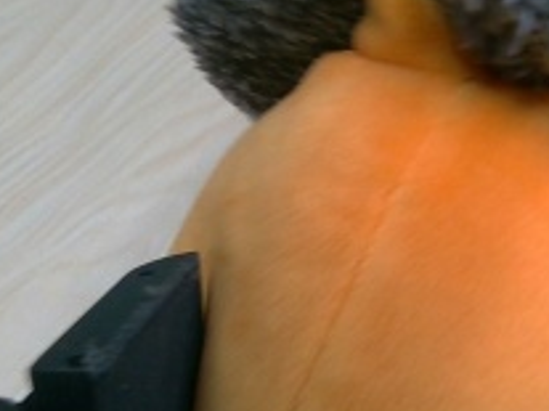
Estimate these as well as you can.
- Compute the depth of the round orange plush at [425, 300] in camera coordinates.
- It's roughly 0.09 meters from the lens.
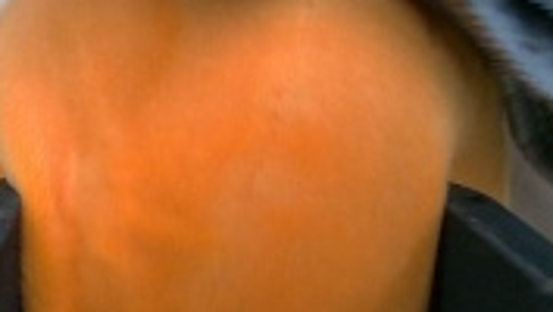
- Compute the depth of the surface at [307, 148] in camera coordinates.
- It's roughly 0.08 meters from the lens.
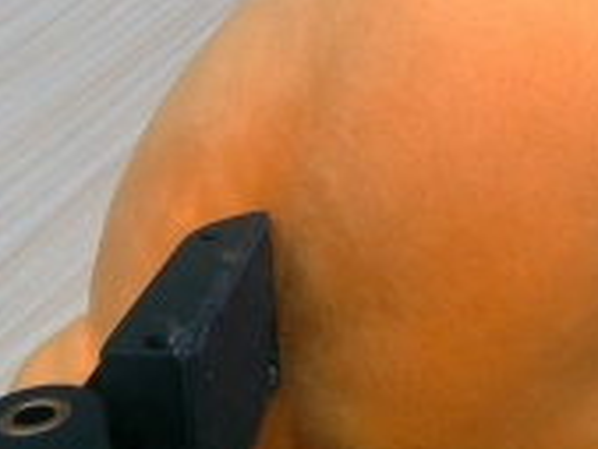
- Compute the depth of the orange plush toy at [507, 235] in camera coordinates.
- It's roughly 0.08 meters from the lens.
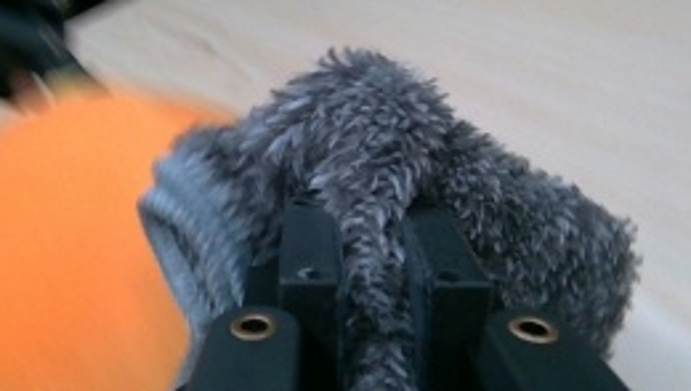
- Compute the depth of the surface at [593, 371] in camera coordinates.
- It's roughly 0.06 meters from the lens.
